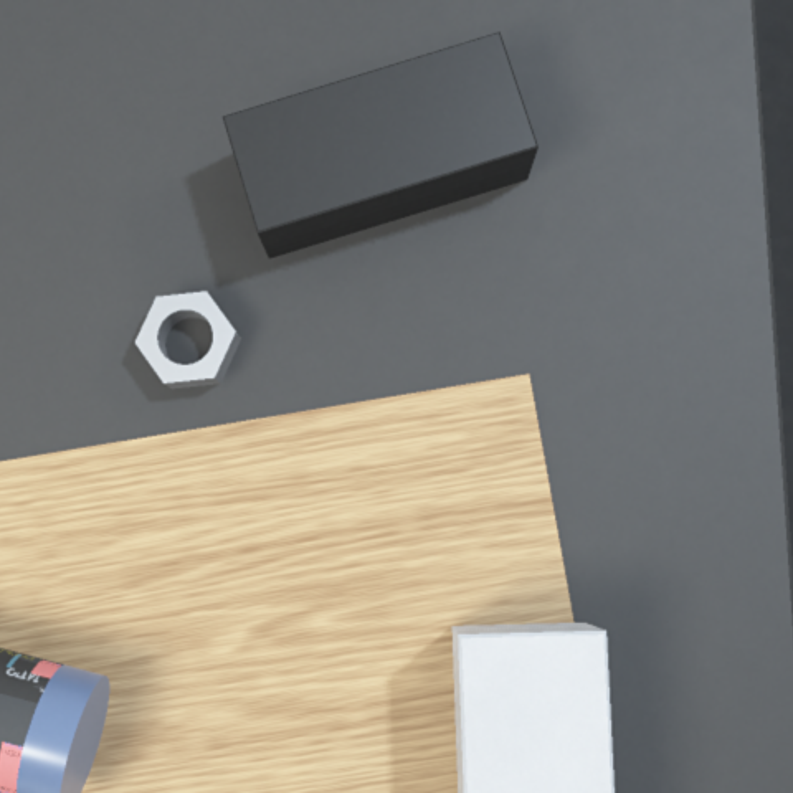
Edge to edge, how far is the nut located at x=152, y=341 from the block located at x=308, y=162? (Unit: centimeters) 3
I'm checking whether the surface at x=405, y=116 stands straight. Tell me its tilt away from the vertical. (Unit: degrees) 90
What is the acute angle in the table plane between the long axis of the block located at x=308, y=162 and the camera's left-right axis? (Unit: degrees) 17
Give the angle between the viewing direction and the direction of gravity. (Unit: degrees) 7
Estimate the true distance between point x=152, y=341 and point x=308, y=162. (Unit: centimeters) 9
